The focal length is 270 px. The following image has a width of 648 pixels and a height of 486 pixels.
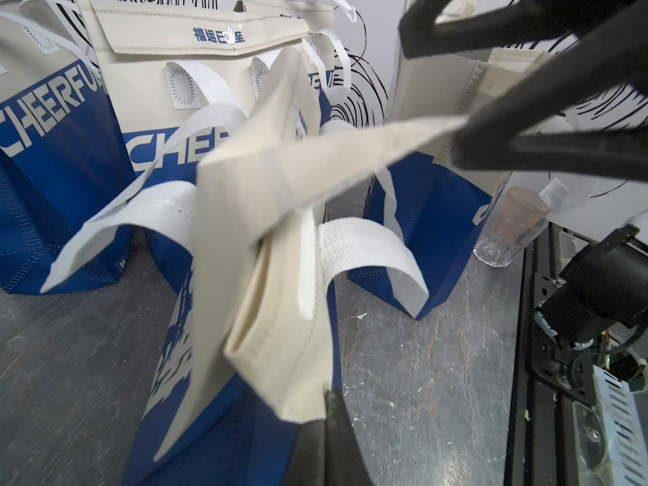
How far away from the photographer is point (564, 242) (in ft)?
1.80

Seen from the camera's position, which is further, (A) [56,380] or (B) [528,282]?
(B) [528,282]

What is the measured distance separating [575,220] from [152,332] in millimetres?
785

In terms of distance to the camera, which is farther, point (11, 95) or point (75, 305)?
point (75, 305)

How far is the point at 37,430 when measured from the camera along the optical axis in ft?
0.75

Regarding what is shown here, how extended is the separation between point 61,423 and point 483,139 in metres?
0.36

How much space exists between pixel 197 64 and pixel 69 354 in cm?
29.4

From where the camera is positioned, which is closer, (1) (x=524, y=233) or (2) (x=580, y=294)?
(2) (x=580, y=294)

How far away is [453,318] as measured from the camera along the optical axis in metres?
0.38

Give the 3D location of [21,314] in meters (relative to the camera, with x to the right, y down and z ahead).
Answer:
(-0.332, 0.073, 0.295)

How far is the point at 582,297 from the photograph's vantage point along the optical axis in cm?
33.1

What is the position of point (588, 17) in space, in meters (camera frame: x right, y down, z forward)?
(0.111, -0.089, 0.115)

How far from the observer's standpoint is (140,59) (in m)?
0.22

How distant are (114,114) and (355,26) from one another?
0.60m

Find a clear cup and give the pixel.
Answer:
[512,227]

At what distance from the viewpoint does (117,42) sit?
202 mm

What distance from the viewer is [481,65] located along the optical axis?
22.3cm

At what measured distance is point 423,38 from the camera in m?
0.12
